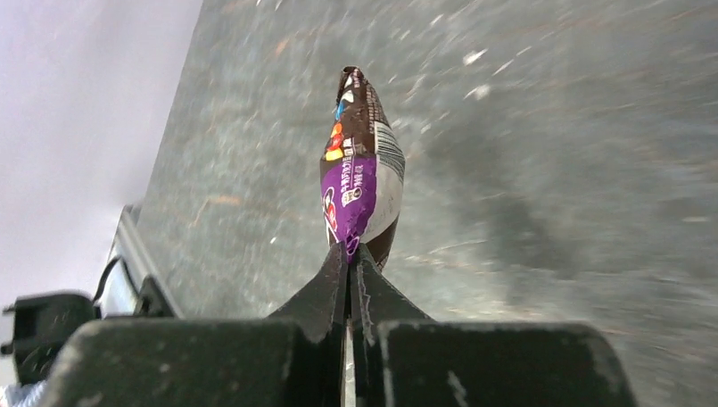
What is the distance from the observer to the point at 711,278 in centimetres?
15.2

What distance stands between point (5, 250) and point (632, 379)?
81.1cm

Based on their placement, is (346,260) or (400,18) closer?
(346,260)

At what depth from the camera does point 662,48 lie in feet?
0.572

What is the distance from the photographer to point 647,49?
0.584 ft

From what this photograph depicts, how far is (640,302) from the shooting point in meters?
0.165

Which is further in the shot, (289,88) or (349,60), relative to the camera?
(289,88)

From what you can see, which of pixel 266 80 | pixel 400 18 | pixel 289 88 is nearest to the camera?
pixel 400 18

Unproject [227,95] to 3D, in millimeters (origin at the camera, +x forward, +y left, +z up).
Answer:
(467, 160, 131)

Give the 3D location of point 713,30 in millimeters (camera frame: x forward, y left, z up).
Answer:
(163, -148, 72)

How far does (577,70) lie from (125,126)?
0.679 m

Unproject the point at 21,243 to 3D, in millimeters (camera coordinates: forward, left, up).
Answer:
(613, 549, -65)

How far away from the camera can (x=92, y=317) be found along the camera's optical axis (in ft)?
1.361

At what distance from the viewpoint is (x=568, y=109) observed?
0.648ft

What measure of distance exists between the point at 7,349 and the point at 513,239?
44.9 cm

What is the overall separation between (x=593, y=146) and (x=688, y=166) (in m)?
0.037

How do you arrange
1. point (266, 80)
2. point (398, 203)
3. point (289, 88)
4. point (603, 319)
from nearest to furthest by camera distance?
point (398, 203) < point (603, 319) < point (289, 88) < point (266, 80)

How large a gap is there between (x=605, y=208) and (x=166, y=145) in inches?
23.23

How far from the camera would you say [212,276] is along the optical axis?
1.399ft

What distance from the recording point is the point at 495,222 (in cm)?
21.5

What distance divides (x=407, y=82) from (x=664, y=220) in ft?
0.566

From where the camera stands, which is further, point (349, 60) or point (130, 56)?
point (130, 56)

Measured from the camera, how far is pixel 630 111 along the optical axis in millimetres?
179
